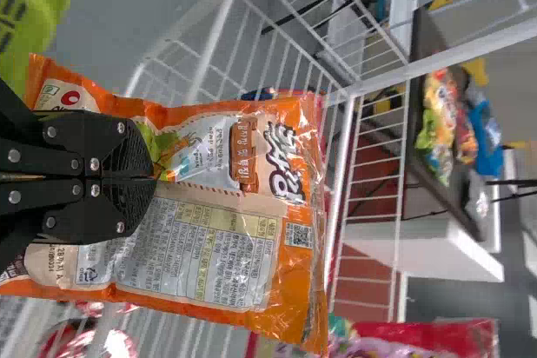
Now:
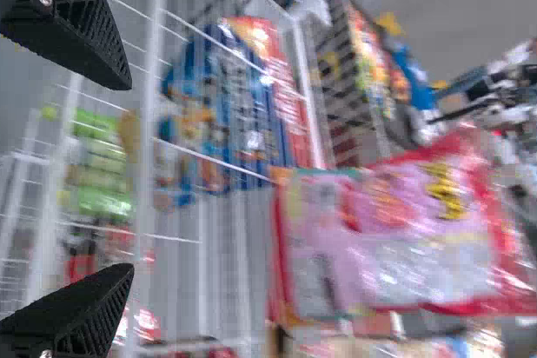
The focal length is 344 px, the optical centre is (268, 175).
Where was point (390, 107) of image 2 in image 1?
[447, 172]
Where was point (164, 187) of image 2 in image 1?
hidden
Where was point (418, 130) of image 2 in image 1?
[474, 200]
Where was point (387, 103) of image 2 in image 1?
[444, 168]
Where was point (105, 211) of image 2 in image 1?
hidden
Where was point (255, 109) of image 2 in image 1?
hidden
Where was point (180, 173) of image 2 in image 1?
hidden
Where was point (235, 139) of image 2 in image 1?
hidden
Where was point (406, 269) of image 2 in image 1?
out of view
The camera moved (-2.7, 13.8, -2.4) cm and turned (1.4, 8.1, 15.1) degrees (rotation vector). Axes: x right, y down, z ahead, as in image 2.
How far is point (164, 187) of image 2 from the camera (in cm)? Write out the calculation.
In image 1: hidden, so can't triangulate
Depth ≈ 51.0 cm
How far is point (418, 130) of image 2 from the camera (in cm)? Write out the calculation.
In image 1: (474, 200)
Lens distortion: small
Corrected for the turn = (474, 200) rotated by (-1.4, -8.1, -15.1) degrees = (414, 162)
Parallax in y = 162 - 130 = 32 px
Pixels from centre = 162 - 175 = -13 px
Depth = (focal length × move down - pixels from centre × move ahead) / parallax = (344 × 13.8 - (-13) × (-2.4)) / 32 = (4747.2 - 31.2) / 32 = 4716 / 32 = 147.4 cm
